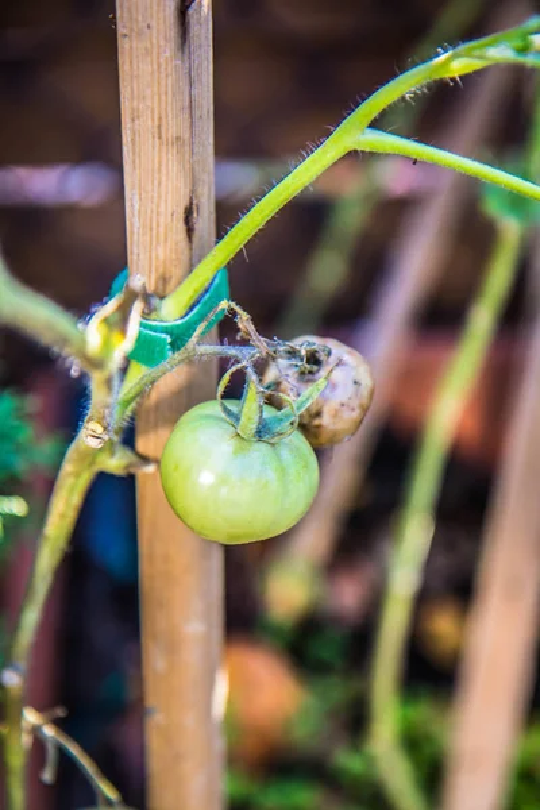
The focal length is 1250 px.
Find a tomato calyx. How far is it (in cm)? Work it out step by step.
Position in the image: (255, 409)
Opposite edges: (220, 407), (308, 407)
Size in pixels = 308 - 220 = 88 px
True size: about 2.2 cm
Distance from the camera = focal length * true size / size in pixels = 1250 * 2.2 / 88 = 31.2 cm
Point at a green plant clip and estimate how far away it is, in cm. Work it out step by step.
Position in the image: (177, 330)
Opposite edges: (130, 353), (228, 289)
Size in pixels = sqrt((228 - 130)^2 + (353 - 289)^2) = 117 px
True size: about 3.1 cm
Distance from the camera = focal length * true size / size in pixels = 1250 * 3.1 / 117 = 33.1 cm
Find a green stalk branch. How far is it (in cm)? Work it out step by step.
Position in the image: (73, 752)
Opposite edges: (23, 712), (119, 806)
Size in pixels = sqrt((119 - 23)^2 + (806 - 712)^2) = 134 px
True size: about 4.1 cm
Distance from the camera = focal length * true size / size in pixels = 1250 * 4.1 / 134 = 38.2 cm
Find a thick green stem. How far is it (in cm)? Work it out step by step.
Position in the image: (253, 224)
Opposite edges: (161, 316), (340, 138)
Size in pixels = sqrt((340 - 161)^2 + (316 - 138)^2) = 252 px
True size: about 6.2 cm
Distance from the camera = focal length * true size / size in pixels = 1250 * 6.2 / 252 = 30.8 cm
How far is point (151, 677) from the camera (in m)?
0.410
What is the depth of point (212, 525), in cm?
31.9
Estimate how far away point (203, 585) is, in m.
0.396
